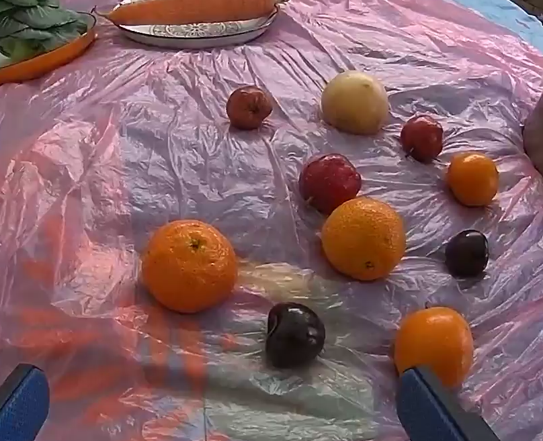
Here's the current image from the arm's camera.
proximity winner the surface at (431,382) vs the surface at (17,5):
the surface at (431,382)
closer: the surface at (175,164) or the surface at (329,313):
the surface at (329,313)
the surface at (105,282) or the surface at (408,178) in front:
the surface at (105,282)
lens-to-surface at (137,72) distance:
33.2 centimetres
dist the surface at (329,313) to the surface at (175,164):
13.0 centimetres
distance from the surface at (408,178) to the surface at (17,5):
40.1 centimetres
